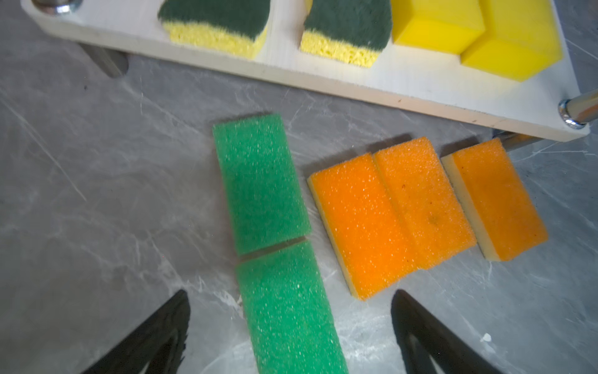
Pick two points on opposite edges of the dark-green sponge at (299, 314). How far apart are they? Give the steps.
Physical size: about 6.7 cm
Endpoints: (248, 329), (329, 306)
Size in pixels = sqrt((329 - 248)^2 + (329 - 306)^2) = 84 px
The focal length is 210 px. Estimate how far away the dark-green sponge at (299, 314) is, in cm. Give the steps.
Depth = focal length * physical size / size in pixels = 210 * 6.7 / 84 = 16.8 cm
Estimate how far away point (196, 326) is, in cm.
17.5
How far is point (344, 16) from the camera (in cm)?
15.9
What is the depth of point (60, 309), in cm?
16.3
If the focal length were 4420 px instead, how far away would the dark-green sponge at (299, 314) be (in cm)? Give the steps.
Depth = focal length * physical size / size in pixels = 4420 * 6.7 / 84 = 352.5 cm
